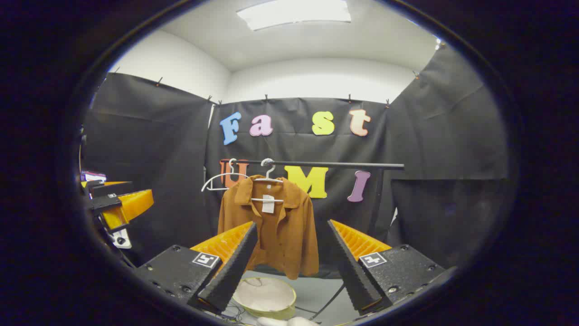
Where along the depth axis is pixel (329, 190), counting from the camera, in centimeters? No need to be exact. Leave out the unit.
108
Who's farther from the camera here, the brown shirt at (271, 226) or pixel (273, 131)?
pixel (273, 131)
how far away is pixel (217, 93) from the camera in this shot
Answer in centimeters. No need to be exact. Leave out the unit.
176
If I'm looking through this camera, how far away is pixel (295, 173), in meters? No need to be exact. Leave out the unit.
1.12
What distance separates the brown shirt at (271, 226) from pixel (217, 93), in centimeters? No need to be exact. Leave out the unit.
223
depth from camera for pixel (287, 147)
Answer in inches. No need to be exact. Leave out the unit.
47
